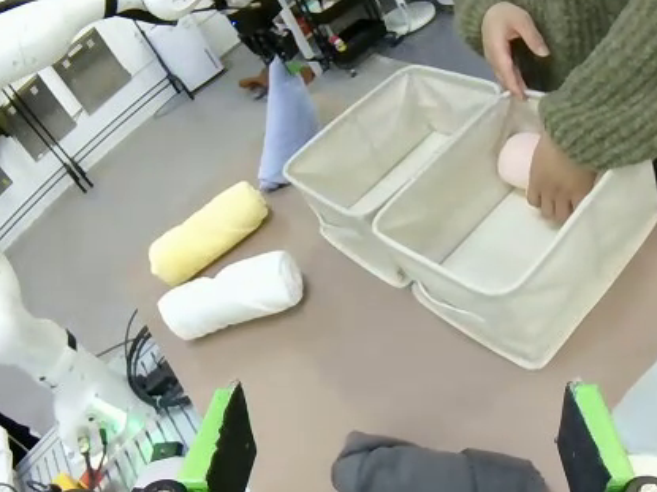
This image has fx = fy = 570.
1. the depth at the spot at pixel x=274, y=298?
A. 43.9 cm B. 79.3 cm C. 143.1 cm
B
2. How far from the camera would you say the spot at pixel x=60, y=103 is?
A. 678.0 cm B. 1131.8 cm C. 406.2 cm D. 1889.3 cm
C
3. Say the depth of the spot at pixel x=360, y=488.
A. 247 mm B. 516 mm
B
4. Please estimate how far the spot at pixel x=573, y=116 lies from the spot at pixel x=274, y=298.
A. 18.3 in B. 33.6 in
A
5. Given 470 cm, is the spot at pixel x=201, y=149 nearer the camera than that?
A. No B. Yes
B
